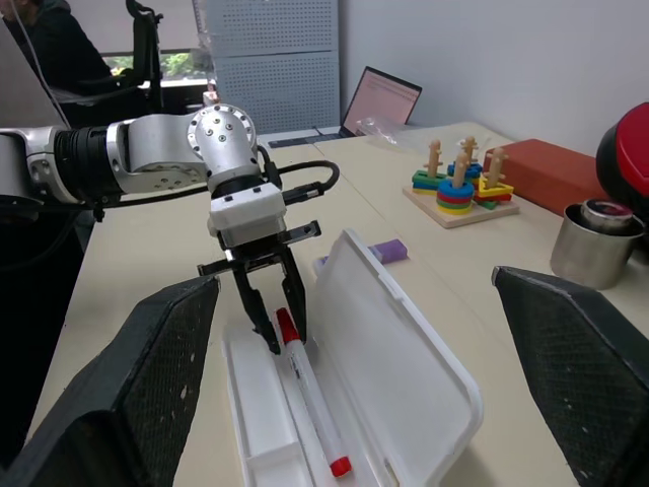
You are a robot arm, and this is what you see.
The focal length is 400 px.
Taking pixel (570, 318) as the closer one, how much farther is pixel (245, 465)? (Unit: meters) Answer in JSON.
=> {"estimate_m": 0.192}
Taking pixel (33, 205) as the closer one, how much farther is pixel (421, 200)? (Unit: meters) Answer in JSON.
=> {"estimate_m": 0.272}
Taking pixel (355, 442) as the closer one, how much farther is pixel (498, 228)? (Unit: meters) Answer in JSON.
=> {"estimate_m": 0.259}
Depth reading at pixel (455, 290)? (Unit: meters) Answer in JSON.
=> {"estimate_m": 0.430}
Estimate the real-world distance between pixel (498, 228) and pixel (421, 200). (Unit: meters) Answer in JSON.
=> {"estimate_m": 0.115}
